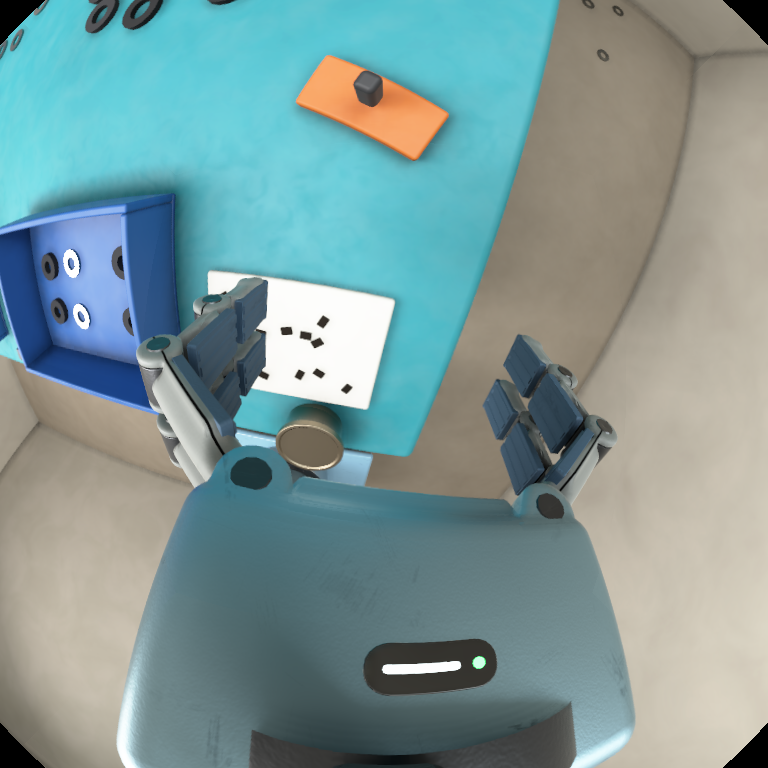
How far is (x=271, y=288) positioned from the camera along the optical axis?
1.021ft

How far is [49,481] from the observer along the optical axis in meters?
1.341

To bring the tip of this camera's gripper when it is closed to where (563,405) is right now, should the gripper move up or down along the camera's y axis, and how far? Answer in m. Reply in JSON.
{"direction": "down", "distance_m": 0.026}

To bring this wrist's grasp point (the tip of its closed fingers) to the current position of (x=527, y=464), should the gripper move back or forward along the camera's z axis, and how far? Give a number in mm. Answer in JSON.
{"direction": "back", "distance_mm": 33}

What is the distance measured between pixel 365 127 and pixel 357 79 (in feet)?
0.232

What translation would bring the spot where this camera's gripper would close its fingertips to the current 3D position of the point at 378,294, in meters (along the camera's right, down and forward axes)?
(-0.008, -0.080, 0.178)

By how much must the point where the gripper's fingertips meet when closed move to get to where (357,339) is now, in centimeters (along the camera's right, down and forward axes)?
(-3.2, -3.3, 20.2)

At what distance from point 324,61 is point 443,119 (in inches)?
4.89

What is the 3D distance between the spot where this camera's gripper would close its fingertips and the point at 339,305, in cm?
19.6

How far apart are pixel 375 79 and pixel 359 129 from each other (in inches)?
2.94

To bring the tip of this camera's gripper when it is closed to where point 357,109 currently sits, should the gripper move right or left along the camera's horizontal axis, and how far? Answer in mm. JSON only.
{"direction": "left", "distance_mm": 25}

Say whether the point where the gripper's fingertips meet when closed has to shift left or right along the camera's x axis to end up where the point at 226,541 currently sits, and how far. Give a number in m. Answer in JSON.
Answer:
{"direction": "left", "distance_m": 0.025}

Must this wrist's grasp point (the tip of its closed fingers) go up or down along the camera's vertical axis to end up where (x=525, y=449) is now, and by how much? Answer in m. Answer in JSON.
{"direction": "down", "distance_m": 0.045}

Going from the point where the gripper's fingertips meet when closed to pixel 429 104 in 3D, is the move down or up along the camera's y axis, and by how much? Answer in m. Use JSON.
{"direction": "up", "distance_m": 0.230}

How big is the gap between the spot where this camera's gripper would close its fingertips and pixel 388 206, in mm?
198

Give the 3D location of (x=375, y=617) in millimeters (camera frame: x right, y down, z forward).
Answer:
(-1, 32, 34)

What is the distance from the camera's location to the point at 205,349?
0.269 feet

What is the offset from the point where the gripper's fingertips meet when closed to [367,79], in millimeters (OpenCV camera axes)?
(-13, -192, -9)

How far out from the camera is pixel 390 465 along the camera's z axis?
5.491ft

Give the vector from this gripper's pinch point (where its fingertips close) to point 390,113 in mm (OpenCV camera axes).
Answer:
(4, -221, 51)
